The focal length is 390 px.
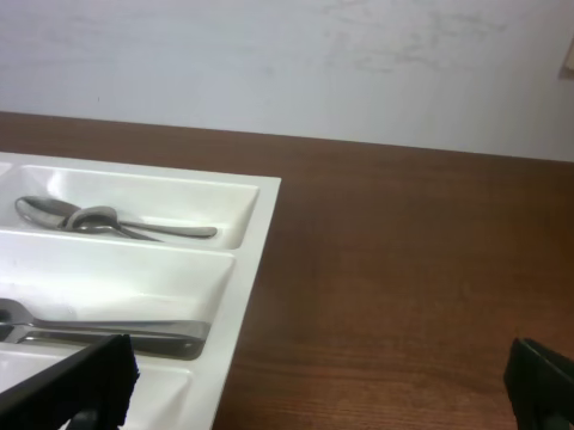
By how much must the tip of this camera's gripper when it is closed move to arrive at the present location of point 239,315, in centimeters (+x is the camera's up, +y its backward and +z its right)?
(-3.2, -16.5, -3.8)

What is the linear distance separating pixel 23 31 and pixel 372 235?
57.1 centimetres

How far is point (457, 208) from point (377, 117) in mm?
201

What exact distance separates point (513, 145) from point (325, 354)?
1.604ft

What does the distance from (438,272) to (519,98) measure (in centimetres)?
34.8

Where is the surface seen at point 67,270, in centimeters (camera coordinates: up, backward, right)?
(-4.5, -32.6, -17.6)

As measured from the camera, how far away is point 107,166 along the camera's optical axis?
1.326 feet

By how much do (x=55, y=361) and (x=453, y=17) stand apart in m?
0.56

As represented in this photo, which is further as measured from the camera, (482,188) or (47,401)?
(482,188)

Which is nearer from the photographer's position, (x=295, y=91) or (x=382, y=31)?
(x=382, y=31)

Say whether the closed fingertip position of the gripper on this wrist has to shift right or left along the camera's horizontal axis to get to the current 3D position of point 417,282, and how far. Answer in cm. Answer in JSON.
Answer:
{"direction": "right", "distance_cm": 11.5}

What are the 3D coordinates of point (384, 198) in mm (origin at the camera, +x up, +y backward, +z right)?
(20, -472, 121)

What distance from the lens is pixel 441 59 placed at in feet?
1.73

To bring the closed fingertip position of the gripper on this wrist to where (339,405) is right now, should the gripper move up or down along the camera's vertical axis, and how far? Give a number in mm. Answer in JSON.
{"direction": "down", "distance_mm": 93}

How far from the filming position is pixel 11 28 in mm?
577

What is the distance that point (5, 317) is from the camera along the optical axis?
28.7 centimetres

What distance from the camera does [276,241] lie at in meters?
0.40

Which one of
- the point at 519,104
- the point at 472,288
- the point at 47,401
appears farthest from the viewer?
the point at 519,104

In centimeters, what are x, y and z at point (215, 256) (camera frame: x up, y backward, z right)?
(-3.2, -30.4, -5.4)

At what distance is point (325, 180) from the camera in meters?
0.50

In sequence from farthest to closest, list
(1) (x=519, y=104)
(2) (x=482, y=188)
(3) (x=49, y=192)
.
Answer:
(1) (x=519, y=104)
(2) (x=482, y=188)
(3) (x=49, y=192)

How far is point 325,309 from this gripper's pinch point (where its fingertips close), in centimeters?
23.5

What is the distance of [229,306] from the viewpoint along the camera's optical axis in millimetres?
266

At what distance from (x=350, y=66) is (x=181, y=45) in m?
0.24

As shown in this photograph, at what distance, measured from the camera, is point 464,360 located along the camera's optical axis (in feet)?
0.94

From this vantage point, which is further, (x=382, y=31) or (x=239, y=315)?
(x=382, y=31)

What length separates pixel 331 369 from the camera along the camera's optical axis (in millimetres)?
278
